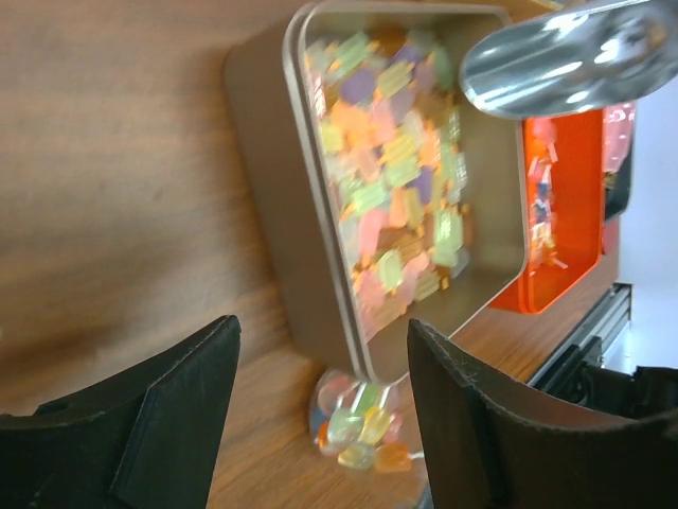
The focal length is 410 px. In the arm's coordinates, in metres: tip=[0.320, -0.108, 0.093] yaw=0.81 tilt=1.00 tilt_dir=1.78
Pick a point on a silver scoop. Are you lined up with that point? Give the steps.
Silver scoop: at (601, 53)
Where the gripper would land if lowered vertically: (220, 295)
Error right in the image ≈ 0.169 m
Error up in the image ≈ 0.132 m
Image right, in the arm's axes = (cos(yaw), sin(yaw)) = (cos(0.81), sin(0.81)) = (0.689, 0.724)
Image up, in the arm's axes = (-sin(yaw), cos(yaw)) = (-0.724, 0.689)
Move = error right × image right + error up × image up = 0.169 × (0.689, 0.724) + 0.132 × (-0.724, 0.689) = (0.021, 0.213) m
Target = tip + move = (0.320, -0.108) + (0.021, 0.213) = (0.341, 0.105) m
Length of the move = √(0.021² + 0.213²) = 0.214 m
Lined up (within 0.02 m)? 0.214 ≥ 0.02, so no
